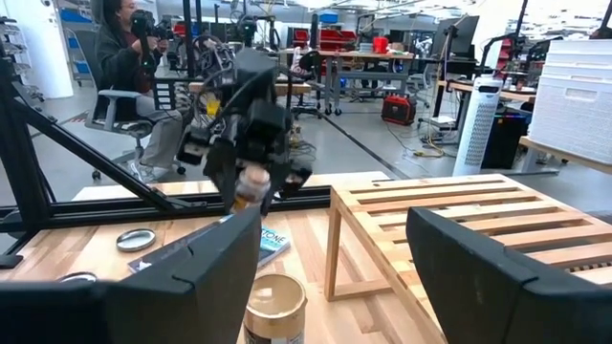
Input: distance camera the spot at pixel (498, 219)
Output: 31.3 centimeters
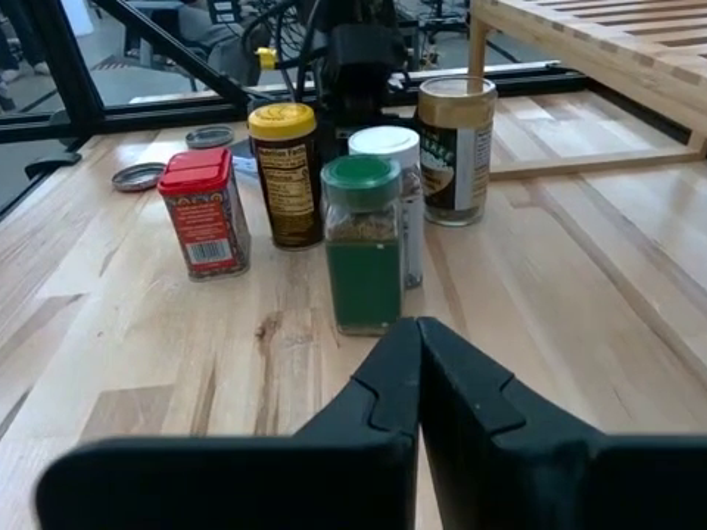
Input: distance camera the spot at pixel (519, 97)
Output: 67.6 centimeters
